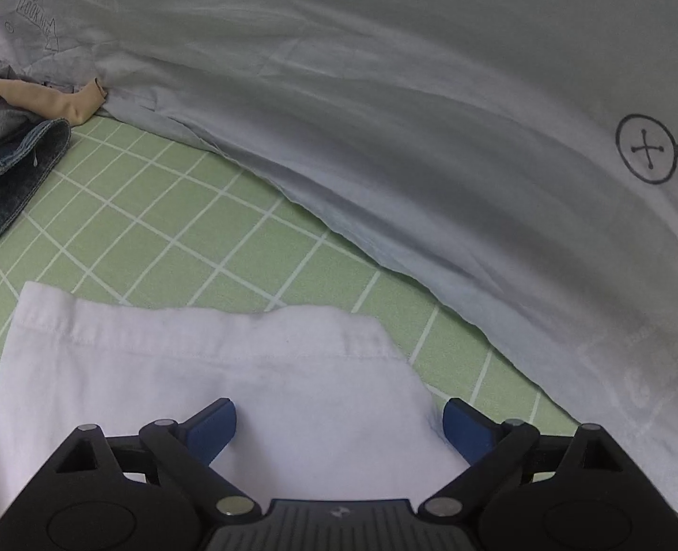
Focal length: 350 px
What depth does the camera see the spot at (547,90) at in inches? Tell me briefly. Approximately 4.3 inches.
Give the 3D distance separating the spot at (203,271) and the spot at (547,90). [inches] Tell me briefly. The distance is about 7.7 inches.
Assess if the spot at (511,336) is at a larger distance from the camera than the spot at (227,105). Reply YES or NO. NO
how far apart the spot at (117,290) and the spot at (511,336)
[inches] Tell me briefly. Around 9.4 inches, point to point.
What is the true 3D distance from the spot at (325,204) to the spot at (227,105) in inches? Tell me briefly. The distance is about 4.3 inches.
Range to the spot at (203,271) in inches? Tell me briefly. The camera is 7.6 inches from the spot at (203,271).
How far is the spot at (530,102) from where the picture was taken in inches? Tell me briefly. I'd estimate 4.6 inches.
